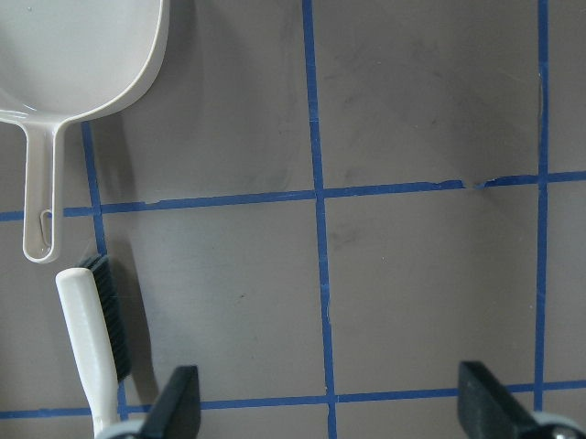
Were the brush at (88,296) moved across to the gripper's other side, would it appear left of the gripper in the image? no
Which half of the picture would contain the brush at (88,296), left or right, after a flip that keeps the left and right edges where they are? left
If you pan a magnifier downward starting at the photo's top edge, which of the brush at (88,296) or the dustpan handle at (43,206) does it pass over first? the dustpan handle
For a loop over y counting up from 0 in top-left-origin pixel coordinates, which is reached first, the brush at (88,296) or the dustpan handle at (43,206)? the dustpan handle
